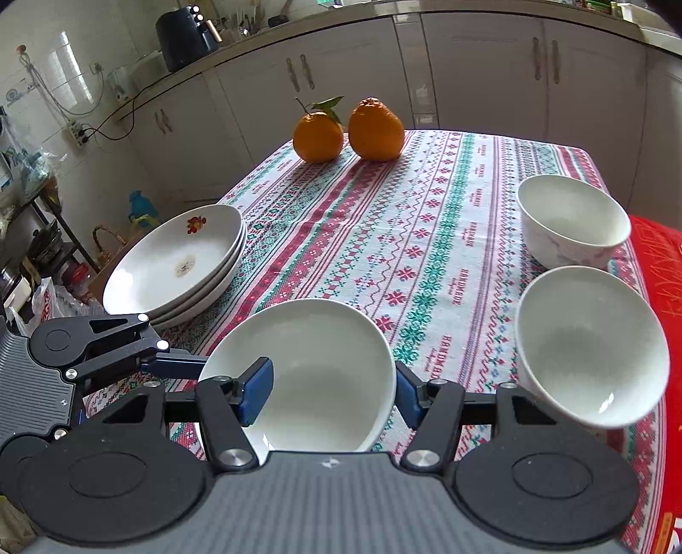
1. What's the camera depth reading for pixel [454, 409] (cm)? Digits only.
8
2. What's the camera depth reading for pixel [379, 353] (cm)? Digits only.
14
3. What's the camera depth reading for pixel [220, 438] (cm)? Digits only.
6
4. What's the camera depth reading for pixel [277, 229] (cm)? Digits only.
36
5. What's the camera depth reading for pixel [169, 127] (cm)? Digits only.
131
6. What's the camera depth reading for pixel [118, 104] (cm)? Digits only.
129
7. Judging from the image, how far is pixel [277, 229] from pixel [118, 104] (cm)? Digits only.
181
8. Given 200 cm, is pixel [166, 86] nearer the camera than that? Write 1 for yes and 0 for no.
1
